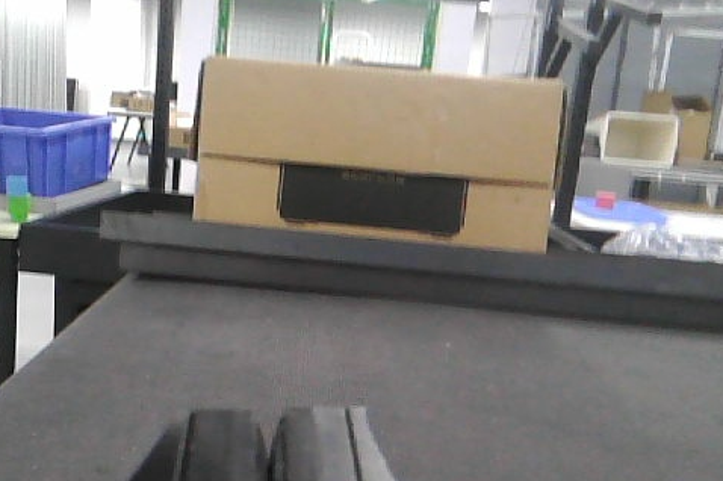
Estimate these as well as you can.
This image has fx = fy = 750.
The span of the cardboard box @ (x=445, y=161) along its longest direction is 0.47 meters.
The camera is separated from the blue bin by 1.48 meters.
The estimated width of the cardboard box @ (x=445, y=161) is 0.22 meters.
